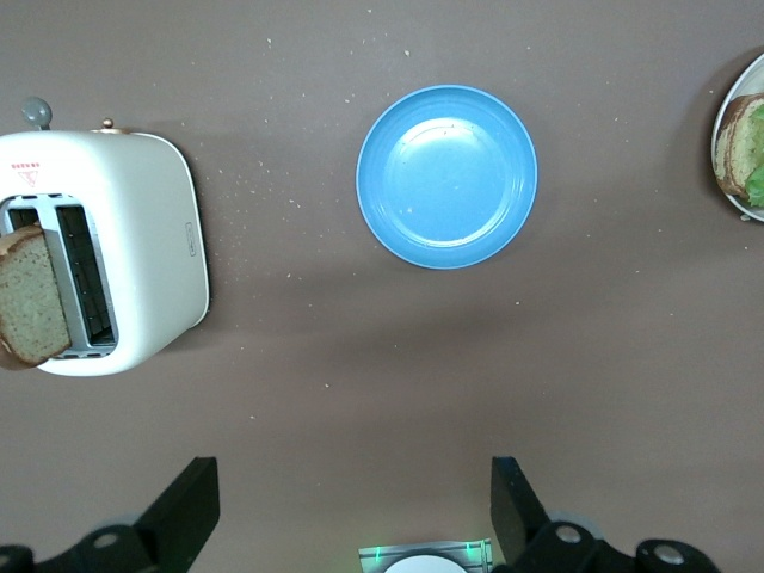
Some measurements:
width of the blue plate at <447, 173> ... 198mm
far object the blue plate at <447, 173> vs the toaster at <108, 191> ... the blue plate
